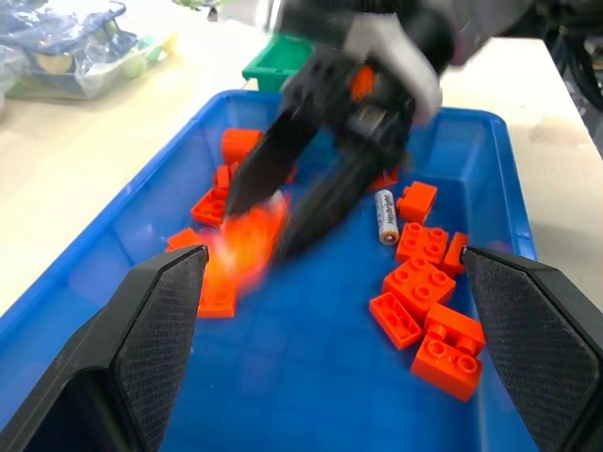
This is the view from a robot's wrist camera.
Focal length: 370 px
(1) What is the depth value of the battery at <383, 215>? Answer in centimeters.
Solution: approximately 26.6 centimeters
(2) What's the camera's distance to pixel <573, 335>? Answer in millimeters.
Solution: approximately 61 millimeters
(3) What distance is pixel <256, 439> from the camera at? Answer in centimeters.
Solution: approximately 17.7 centimeters
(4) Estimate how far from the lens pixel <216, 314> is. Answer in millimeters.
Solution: approximately 224 millimeters
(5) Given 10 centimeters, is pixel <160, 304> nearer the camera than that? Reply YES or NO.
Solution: YES
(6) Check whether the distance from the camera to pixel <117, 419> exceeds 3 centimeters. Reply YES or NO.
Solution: YES
